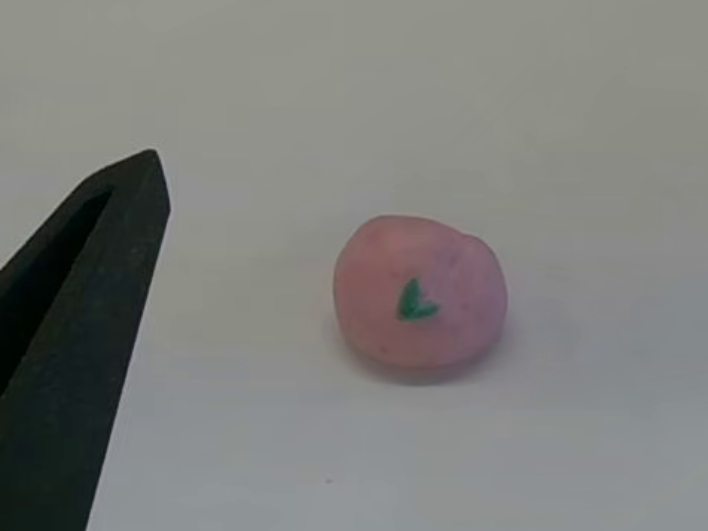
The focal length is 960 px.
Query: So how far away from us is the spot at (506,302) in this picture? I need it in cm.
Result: 33.7
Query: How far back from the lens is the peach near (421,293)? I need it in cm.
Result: 31.0
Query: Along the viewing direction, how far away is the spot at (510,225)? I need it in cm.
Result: 40.2
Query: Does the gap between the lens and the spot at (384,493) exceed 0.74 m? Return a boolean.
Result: false
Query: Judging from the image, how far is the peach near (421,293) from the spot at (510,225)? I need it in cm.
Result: 10.5
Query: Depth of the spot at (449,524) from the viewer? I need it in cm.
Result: 30.3
